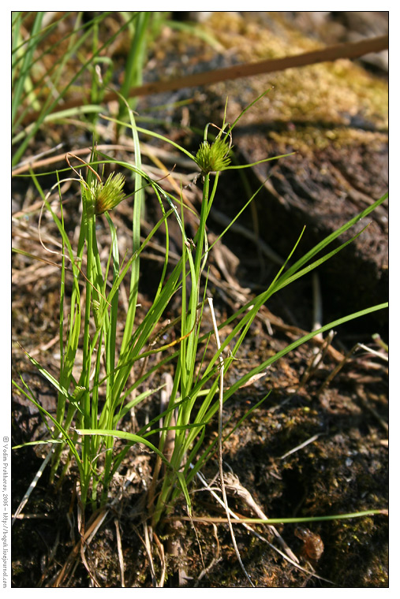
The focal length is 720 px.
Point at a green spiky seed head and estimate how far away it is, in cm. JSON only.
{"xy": [108, 193], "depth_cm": 19.4}
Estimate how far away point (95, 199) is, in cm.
19.7
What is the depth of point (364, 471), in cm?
26.7
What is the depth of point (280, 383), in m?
0.284
